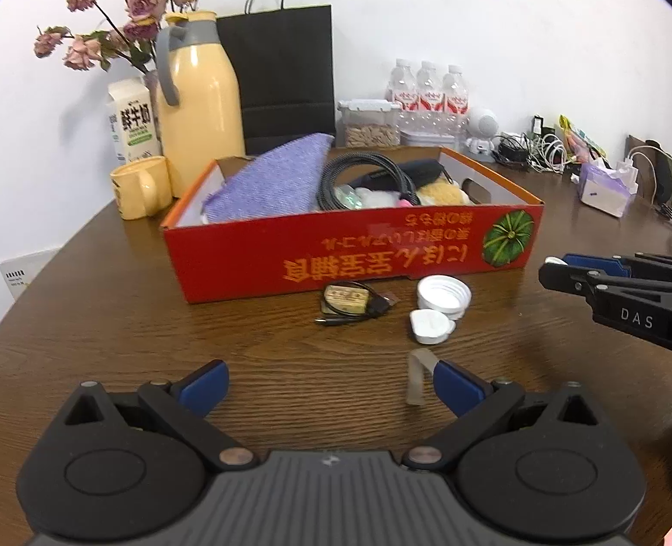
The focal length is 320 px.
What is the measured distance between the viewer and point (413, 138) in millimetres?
594

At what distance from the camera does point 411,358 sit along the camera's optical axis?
0.198 meters

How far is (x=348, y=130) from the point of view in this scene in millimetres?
579

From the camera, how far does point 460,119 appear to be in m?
0.646

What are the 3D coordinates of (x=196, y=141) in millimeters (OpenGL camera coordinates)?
(-211, 202, -430)

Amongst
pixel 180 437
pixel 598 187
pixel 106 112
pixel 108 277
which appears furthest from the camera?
pixel 106 112

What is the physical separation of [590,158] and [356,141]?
669 millimetres

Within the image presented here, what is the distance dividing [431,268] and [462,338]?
0.242 feet

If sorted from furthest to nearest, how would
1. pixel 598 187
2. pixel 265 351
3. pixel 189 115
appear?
pixel 598 187 → pixel 189 115 → pixel 265 351

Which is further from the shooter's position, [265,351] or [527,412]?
[265,351]

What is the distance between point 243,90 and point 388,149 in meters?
0.319

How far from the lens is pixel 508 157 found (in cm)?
68.6

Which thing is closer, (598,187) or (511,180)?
(598,187)

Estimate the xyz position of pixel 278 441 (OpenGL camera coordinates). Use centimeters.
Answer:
(-3.1, -9.0, -15.4)

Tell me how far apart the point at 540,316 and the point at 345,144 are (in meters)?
0.491

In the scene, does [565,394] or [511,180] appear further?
[511,180]

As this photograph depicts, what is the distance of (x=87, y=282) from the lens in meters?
0.286

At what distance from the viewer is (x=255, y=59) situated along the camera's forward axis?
0.498 metres

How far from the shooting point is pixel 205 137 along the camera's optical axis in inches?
17.05

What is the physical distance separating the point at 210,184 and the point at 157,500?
35.6 centimetres

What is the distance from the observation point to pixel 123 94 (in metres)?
0.423

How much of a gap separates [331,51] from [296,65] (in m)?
0.071

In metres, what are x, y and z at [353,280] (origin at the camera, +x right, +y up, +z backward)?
(0.015, -0.006, -0.264)
